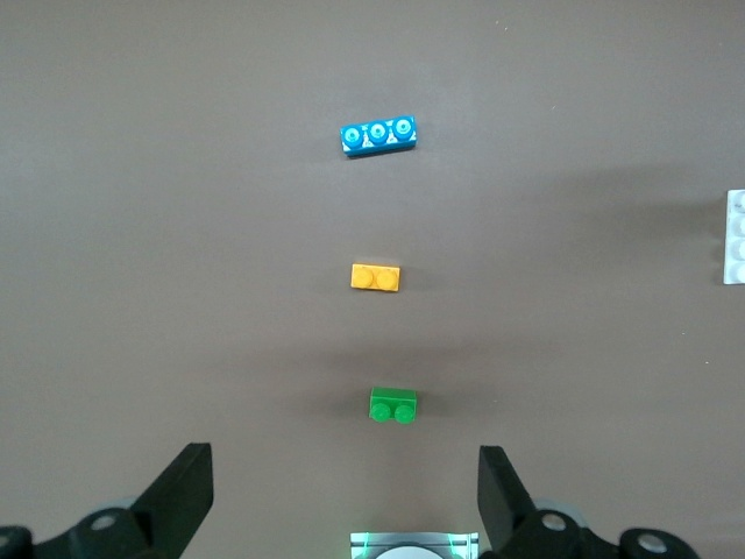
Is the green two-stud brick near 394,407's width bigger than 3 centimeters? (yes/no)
Yes
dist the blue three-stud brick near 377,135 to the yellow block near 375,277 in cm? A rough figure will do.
18
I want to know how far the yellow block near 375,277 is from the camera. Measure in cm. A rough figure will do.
59
